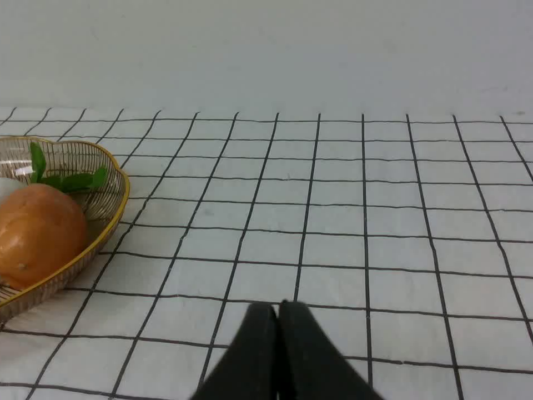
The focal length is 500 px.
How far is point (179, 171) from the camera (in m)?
0.50
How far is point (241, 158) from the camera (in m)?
0.52
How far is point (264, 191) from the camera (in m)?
0.46
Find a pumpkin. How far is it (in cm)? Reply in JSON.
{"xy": [36, 229], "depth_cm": 33.5}
